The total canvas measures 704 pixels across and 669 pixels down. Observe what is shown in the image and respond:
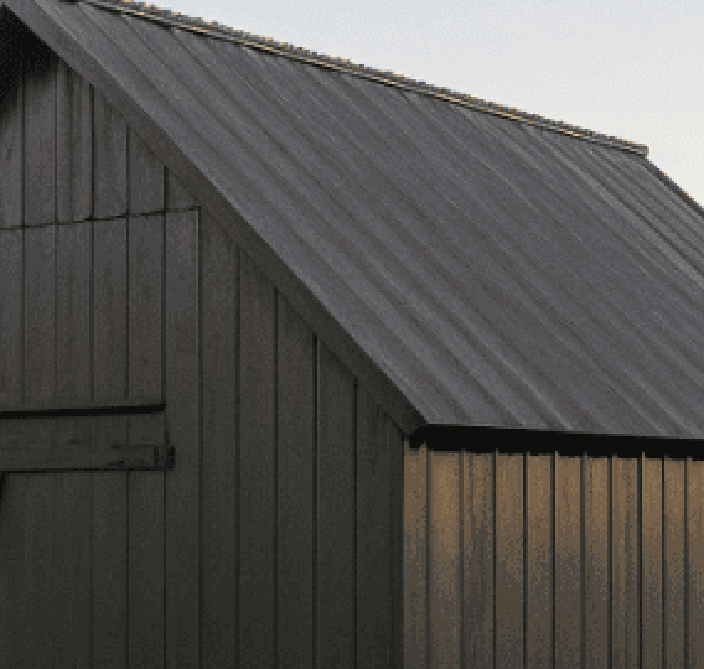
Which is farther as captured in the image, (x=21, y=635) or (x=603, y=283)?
(x=603, y=283)

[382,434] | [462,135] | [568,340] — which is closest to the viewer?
[382,434]

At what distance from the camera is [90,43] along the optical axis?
8.45m

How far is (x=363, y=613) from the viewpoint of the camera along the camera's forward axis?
733 cm

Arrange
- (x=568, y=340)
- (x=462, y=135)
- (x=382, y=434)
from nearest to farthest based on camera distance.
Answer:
(x=382, y=434)
(x=568, y=340)
(x=462, y=135)

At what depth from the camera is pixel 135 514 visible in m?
8.13

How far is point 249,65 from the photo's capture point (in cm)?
988

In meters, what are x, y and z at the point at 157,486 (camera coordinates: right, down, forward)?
(-0.92, 0.72, 8.07)

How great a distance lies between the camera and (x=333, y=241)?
8.06 metres

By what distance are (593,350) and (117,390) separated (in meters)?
2.44

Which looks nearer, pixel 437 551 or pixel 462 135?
pixel 437 551

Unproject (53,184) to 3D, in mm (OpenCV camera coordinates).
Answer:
(-1497, -752, 8618)

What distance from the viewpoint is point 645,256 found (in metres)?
11.2

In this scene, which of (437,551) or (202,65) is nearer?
(437,551)

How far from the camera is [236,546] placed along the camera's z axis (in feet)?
25.5

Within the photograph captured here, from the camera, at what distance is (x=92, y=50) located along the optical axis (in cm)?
830

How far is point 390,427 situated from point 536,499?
1.10m

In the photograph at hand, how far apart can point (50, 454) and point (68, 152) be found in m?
1.51

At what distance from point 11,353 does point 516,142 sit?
4.51m

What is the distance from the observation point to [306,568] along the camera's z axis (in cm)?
754

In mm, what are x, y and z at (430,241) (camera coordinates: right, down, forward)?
(396, -472, 8866)

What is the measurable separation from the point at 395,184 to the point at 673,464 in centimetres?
211

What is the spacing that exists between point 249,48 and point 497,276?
2289 mm
